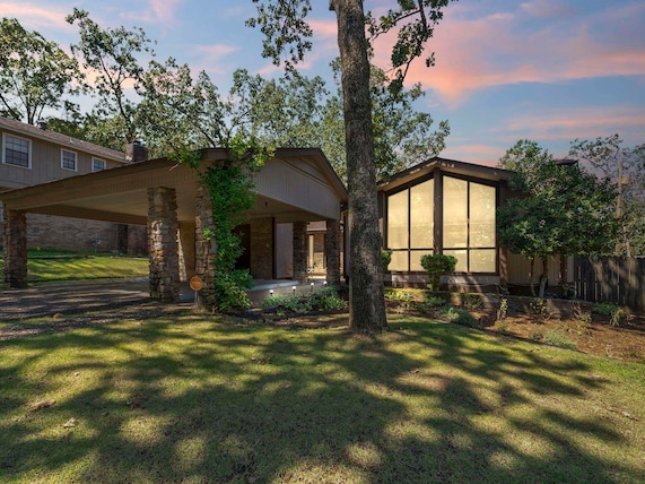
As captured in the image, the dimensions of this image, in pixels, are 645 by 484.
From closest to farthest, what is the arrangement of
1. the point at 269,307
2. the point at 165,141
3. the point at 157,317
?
the point at 157,317, the point at 269,307, the point at 165,141

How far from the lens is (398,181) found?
48.9 ft

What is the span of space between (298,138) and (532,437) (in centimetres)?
2795

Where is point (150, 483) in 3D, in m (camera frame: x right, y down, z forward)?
(-1.29, 1.81, 2.53)

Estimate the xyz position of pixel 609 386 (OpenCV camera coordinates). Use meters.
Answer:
(3.75, 1.88, 4.49)

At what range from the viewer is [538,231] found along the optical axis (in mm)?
11030

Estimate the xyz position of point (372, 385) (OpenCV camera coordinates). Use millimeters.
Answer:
(609, 1755, 4170)

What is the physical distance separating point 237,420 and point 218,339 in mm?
2439

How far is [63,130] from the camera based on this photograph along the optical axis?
2996 cm

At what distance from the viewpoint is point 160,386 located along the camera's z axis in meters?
3.91

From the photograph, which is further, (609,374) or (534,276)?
(534,276)

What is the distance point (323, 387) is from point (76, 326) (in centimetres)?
479

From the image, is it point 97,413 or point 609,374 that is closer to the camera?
point 97,413

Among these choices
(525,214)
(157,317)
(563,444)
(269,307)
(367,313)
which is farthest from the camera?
(525,214)

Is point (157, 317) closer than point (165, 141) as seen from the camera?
Yes

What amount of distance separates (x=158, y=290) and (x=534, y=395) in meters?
8.45

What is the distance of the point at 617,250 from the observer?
91.1ft

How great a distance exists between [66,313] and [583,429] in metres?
8.86

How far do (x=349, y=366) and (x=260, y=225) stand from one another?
40.0 ft

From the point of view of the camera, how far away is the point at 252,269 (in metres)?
16.5

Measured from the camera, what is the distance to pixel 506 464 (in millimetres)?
2874

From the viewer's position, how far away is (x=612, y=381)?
464 cm

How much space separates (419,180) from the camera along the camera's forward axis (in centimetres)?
1469
